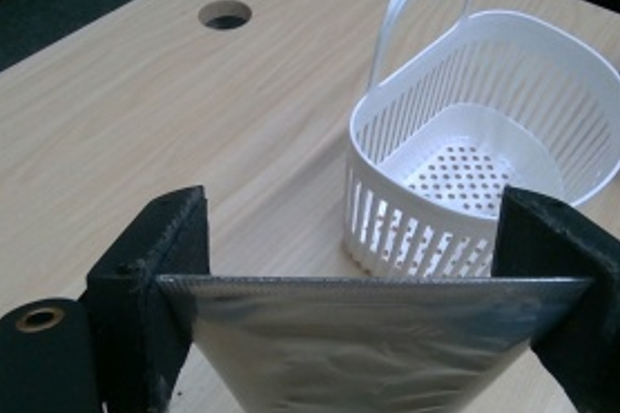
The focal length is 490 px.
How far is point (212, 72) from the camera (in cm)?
40.0
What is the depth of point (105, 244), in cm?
30.0
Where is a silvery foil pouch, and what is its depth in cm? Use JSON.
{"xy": [353, 360], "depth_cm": 7.3}
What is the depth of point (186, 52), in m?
0.415
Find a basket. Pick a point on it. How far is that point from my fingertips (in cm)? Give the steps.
Where the fingertips would meet: pixel (351, 219), depth ≈ 11.4 cm
Basket: pixel (502, 110), depth ≈ 33.2 cm
Ahead = object depth - fingertip depth = 33.2 - 11.4 = 21.8 cm
Right of the fingertips ≈ 12.3 cm
Down from the fingertips ≈ -6.1 cm
Total distance = √(ahead² + right² + down²) = √(21.8² + 12.3² + (-6.1)²) = 25.8 cm
